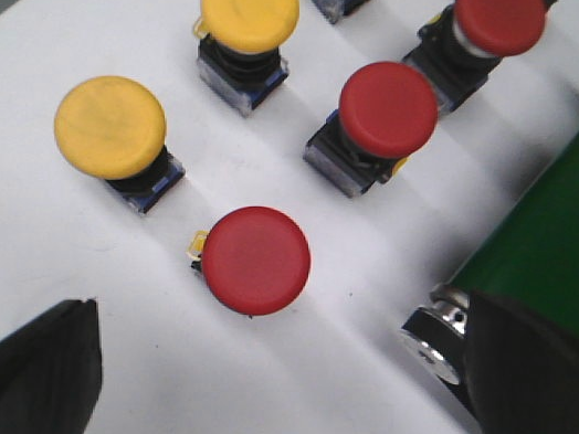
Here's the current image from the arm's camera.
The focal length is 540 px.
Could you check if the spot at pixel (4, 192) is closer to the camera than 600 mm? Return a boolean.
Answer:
true
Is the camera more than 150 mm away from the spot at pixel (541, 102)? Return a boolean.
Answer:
true
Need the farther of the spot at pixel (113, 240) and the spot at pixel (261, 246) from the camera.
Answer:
That's the spot at pixel (113, 240).
